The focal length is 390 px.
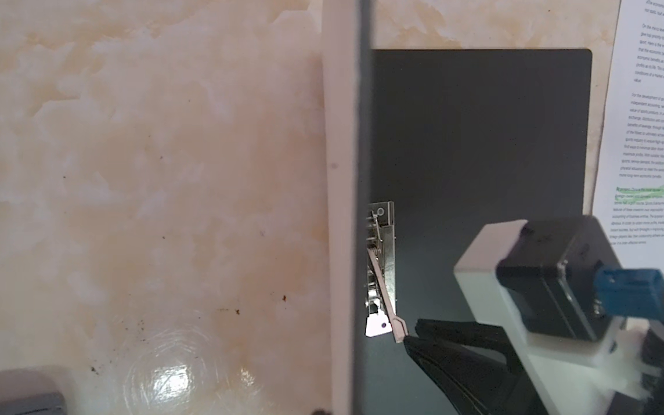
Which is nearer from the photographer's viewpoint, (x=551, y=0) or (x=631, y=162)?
(x=551, y=0)

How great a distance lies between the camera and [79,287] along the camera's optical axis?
242 millimetres

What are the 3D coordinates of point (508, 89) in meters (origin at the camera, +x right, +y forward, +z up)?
(0.145, 0.319, 0.090)

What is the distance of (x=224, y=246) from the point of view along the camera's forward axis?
0.266 metres

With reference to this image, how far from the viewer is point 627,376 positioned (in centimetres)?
13.6

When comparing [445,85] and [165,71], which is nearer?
[165,71]

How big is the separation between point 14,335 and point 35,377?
0.094ft

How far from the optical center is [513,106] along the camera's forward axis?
32.3 cm

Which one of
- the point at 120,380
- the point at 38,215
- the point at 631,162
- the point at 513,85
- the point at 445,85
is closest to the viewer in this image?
the point at 38,215

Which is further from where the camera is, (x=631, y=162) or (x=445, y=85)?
(x=631, y=162)

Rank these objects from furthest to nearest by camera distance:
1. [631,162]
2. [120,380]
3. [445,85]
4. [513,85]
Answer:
[631,162] → [513,85] → [445,85] → [120,380]

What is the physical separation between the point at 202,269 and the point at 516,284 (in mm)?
200

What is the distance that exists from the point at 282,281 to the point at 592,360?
19.8 cm

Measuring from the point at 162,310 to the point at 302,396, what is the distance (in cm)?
12.3

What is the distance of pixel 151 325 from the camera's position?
10.20 inches

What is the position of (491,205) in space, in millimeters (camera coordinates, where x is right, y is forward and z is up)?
(136, 331, 1)

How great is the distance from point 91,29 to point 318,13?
0.448 ft

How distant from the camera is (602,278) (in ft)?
0.410

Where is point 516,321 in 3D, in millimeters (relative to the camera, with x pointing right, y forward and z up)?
(68, 143, -40)

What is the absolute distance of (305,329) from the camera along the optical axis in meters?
0.295

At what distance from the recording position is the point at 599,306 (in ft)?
0.414

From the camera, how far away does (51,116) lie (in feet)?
0.739

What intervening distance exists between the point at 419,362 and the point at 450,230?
0.385 feet
